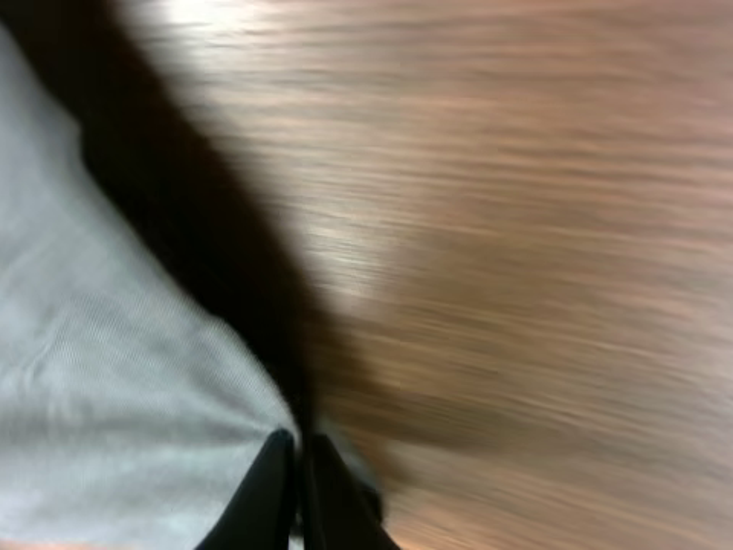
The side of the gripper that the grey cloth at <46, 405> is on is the left.
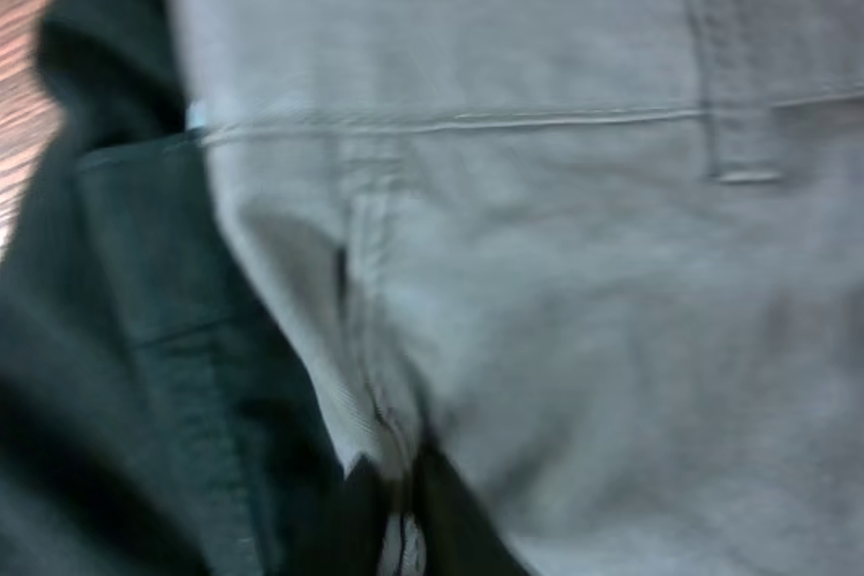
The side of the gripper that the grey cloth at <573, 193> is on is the right.
